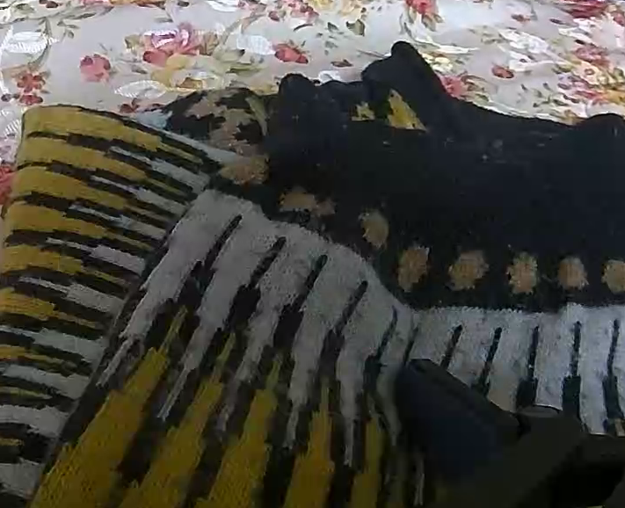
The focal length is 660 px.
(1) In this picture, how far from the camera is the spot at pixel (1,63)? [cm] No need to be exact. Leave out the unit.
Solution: 20
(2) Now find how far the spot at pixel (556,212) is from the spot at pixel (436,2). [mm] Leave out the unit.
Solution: 183
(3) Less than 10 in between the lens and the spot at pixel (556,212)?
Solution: Yes.
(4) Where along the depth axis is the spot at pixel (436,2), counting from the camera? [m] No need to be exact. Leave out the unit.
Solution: 0.31
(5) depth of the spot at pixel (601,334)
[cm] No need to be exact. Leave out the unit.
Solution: 15
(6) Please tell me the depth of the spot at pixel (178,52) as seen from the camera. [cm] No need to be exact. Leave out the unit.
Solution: 23
